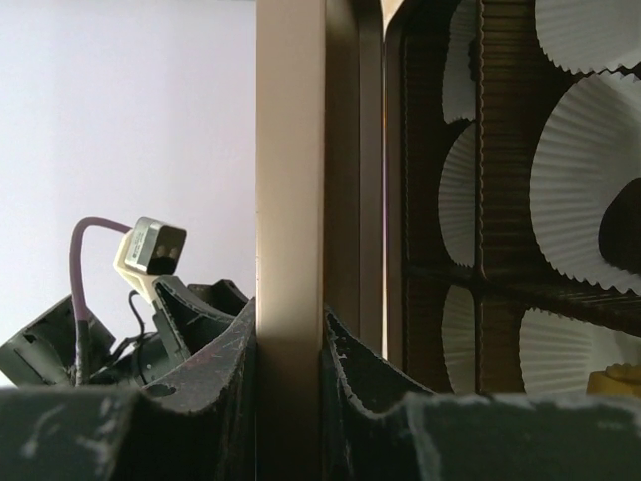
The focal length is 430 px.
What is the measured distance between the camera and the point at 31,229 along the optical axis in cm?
65.1

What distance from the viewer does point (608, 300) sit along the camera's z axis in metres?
0.15

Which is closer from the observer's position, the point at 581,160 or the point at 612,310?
the point at 612,310

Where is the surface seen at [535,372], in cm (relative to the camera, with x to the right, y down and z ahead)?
(9.2, 5.7, 18.8)

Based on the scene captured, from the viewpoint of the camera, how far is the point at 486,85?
0.630 ft

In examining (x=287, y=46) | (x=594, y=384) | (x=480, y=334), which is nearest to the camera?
(x=287, y=46)

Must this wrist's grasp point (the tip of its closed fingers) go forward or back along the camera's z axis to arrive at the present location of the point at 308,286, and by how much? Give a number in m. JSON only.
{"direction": "back", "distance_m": 0.049}

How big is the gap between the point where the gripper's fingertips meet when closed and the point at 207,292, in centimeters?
23.5

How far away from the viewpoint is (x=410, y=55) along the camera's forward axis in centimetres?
28.2

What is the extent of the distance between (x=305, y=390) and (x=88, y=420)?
0.07 meters

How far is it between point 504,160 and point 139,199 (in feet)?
1.99

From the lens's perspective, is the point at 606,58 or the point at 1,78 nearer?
the point at 606,58

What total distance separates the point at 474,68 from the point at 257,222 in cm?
20.6

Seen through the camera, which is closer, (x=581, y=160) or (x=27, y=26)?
(x=581, y=160)

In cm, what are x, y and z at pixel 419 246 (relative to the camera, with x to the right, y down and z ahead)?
(6.3, 0.4, 28.2)

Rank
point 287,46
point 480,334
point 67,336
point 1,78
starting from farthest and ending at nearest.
point 1,78 → point 67,336 → point 480,334 → point 287,46

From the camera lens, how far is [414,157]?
28.3 centimetres

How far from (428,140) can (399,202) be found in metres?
0.04

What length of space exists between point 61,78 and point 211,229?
1.068ft

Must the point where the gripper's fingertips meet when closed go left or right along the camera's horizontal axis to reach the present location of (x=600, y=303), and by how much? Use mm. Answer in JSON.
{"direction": "right", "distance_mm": 103}

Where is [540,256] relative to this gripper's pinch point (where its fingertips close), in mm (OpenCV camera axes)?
(104, -15, 40)

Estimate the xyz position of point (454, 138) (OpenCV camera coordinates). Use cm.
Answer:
(8.5, -6.5, 28.0)

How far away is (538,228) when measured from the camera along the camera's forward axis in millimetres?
187

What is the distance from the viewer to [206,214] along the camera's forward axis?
69.3cm

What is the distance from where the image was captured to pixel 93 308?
67.0 cm

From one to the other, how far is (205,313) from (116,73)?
0.54m

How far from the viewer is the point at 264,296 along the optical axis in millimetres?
100
